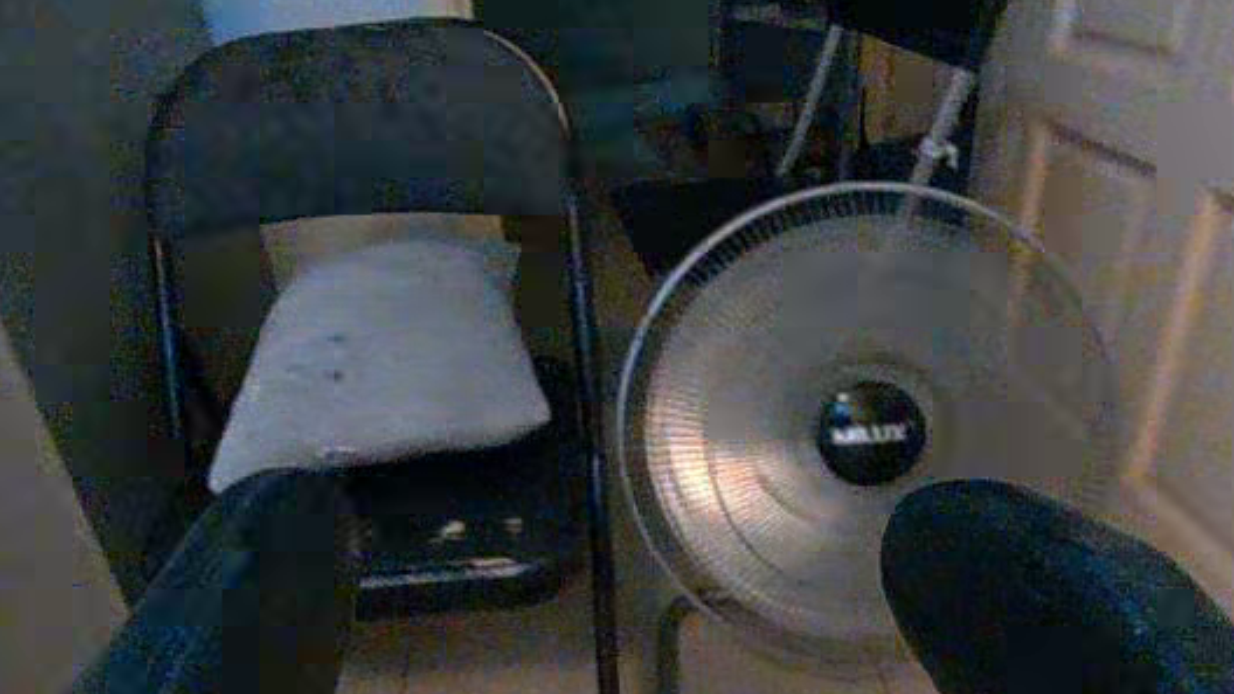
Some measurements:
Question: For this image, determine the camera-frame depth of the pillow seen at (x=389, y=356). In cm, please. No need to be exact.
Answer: The pillow seen at (x=389, y=356) sits about 81 cm away.

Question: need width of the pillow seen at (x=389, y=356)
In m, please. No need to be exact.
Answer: roughly 0.24 m

